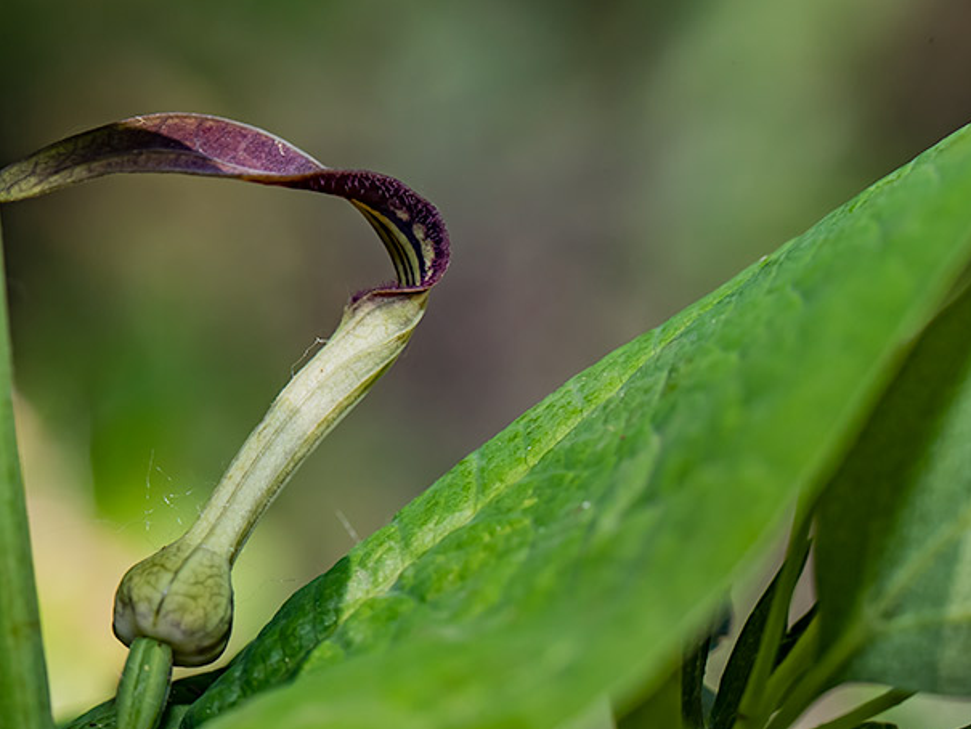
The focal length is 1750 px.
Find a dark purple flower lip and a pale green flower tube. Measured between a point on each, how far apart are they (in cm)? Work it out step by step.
Dark purple flower lip: at (241, 164), depth ≈ 9.4 cm
Pale green flower tube: at (296, 418), depth ≈ 9.9 cm
Offset in the image plane ≈ 1.4 cm
Depth offset = 9.9 - 9.4 = 0.5 cm
Total distance = √(offset in the image plane² + depth offset²) = √(1.4² + 0.5²) = 1.5 cm
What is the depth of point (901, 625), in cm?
8.3
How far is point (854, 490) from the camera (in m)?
0.084
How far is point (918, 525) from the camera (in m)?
0.083
